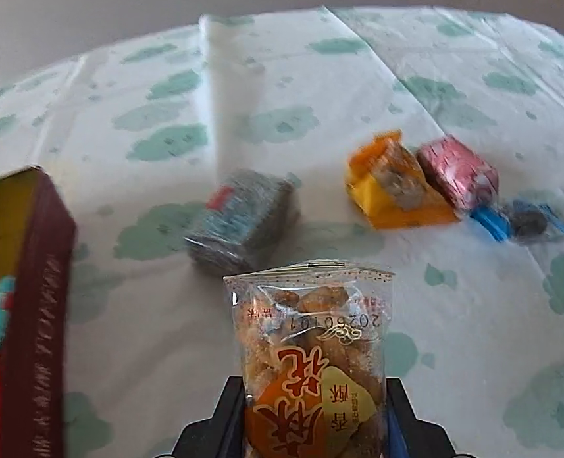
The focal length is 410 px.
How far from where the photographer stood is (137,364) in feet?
0.591

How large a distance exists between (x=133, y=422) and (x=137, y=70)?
1.215ft

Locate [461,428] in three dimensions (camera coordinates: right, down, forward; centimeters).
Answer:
(7.8, 8.5, 14.8)

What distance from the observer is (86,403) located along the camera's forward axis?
167 mm

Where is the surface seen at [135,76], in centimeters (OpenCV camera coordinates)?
(-15.6, -16.6, 39.4)

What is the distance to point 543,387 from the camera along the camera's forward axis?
0.155m

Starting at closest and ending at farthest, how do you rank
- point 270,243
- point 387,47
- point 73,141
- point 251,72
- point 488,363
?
point 488,363 → point 270,243 → point 73,141 → point 251,72 → point 387,47

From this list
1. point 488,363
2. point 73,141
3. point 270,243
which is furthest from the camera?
point 73,141

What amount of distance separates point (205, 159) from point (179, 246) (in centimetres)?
7.9

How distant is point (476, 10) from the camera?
3.633 feet

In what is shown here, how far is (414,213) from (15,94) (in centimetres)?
50.5

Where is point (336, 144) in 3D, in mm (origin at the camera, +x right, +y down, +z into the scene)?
(38, -61, 283)

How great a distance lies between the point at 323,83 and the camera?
0.345 metres

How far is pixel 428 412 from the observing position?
0.155 m

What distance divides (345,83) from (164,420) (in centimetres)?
30.3

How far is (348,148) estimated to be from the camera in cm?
27.9

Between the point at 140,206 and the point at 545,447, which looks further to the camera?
the point at 140,206

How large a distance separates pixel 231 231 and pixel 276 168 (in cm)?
8.6

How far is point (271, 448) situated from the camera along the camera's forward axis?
9.3 centimetres

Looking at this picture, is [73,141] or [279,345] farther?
[73,141]

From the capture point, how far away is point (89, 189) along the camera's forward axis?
0.271m

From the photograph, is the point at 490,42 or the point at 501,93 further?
the point at 490,42

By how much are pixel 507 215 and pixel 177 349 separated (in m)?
0.192
